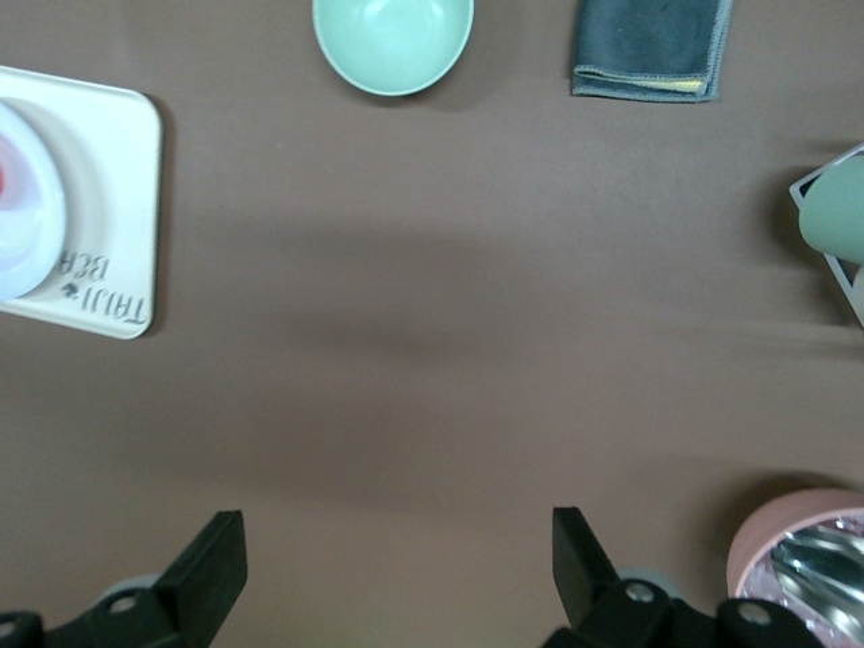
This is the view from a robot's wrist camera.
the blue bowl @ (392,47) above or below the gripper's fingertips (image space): above
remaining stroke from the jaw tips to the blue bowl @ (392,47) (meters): 0.346
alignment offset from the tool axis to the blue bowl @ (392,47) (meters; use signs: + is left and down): [0.025, -0.276]
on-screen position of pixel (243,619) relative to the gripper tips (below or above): below
